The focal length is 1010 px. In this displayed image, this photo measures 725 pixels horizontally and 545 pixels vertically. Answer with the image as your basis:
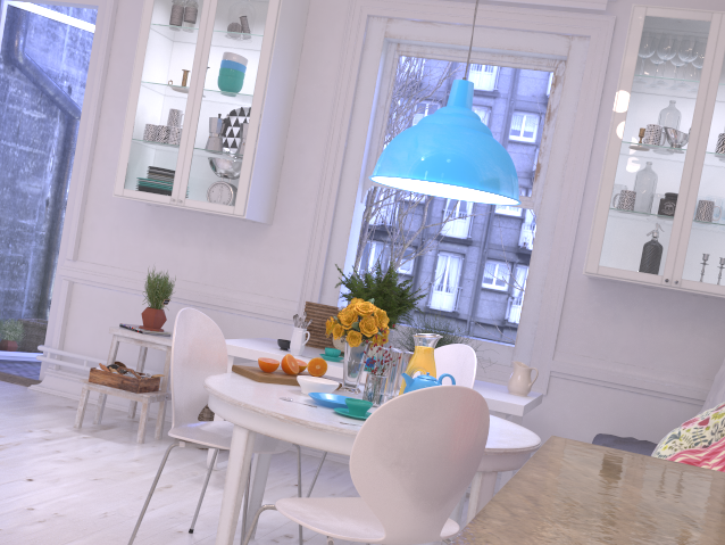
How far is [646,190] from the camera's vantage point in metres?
4.84

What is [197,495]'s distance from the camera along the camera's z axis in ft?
14.0

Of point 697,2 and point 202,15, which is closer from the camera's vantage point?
point 697,2

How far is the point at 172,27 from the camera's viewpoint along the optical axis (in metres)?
5.59

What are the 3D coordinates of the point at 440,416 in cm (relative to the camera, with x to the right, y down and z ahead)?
(19, 35, 241)

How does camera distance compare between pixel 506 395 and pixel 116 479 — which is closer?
pixel 116 479

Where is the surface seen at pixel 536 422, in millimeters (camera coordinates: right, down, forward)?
(922, 794, 5320)

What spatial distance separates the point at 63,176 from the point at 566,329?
12.5 ft

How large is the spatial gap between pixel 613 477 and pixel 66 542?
7.85 feet

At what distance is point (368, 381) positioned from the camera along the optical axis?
3.38 metres

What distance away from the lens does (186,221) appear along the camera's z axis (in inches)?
234

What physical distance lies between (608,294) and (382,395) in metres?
2.25

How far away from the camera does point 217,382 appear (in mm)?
3294

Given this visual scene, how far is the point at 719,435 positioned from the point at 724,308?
6.78 feet

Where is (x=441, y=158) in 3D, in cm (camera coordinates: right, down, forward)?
(27, -39, 348)

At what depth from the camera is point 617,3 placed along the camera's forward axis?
531cm

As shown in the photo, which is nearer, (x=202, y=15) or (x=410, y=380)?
(x=410, y=380)

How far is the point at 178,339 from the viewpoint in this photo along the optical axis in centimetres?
340

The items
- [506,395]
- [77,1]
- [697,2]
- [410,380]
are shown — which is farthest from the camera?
[77,1]

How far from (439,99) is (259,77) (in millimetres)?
1020

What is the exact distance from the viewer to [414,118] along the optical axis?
18.8 feet

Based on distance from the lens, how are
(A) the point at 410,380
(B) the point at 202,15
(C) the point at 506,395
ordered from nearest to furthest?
(A) the point at 410,380 < (C) the point at 506,395 < (B) the point at 202,15

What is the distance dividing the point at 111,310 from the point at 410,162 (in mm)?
3118
